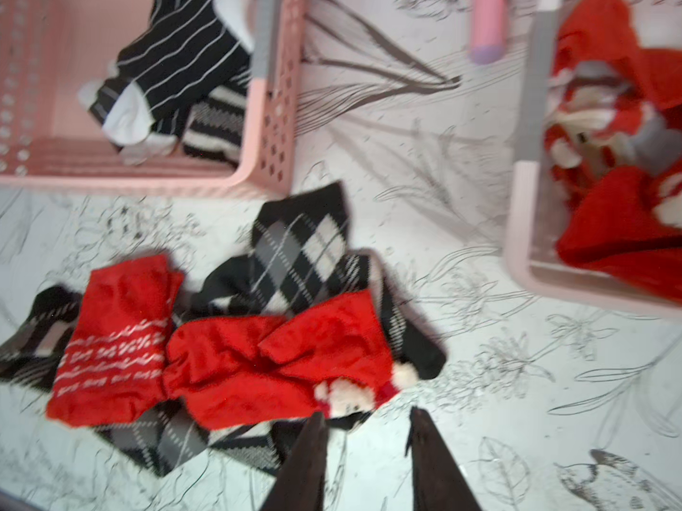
Operator question: is the fuzzy red sock near [107, 387] on the right of the gripper? Return JSON.

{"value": false}

remaining TCP advance to the fuzzy red sock near [107, 387] in centimeters? Return JSON.

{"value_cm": 10.7}

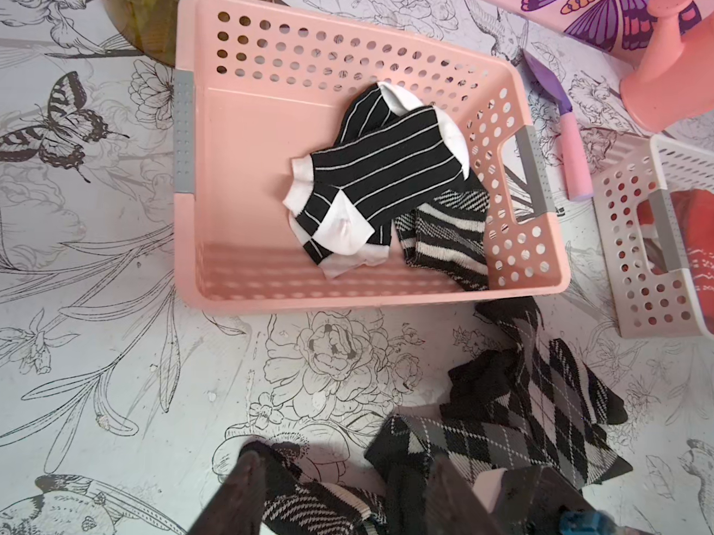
Operator question: is the pink basket near [273, 71] on the right of the gripper? Return JSON.

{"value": false}

remaining TCP advance to the pink basket near [273, 71] in centimeters? Return JSON.

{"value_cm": 29.1}

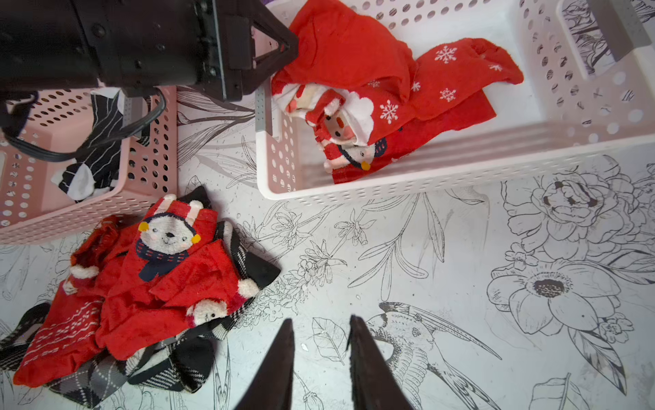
Operator question: is the white basket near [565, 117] on the right of the gripper? Return JSON.

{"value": true}

remaining TCP advance to the white basket in centimeters? Return JSON.

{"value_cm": 16.3}

